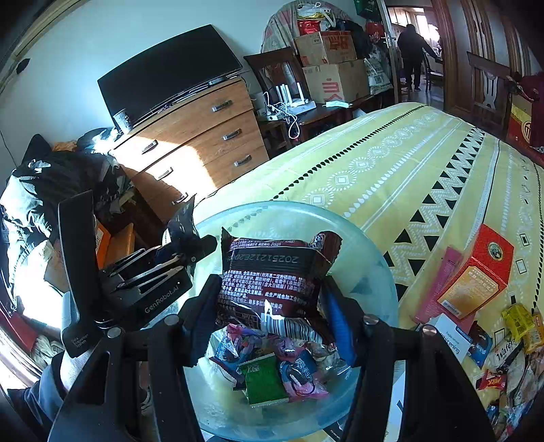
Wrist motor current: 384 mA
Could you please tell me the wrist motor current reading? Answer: The wrist motor current reading is 384 mA.
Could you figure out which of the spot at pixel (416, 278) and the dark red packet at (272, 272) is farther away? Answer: the spot at pixel (416, 278)
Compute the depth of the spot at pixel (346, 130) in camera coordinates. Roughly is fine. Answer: 70 centimeters
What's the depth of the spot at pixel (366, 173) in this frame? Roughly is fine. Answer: 52 centimeters
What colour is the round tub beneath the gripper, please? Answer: The tub is a pale, translucent blue-green.
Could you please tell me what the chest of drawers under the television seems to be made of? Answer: The chest of drawers seems to be made of wood.
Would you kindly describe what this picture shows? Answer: A black gripper holds a shiny dark packet over a round tub containing other packets, on a bed with a patterned cover and more packets scattered to the right, with furniture and a person in the background.
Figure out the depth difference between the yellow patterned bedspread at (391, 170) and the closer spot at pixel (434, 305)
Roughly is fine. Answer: 25 centimeters
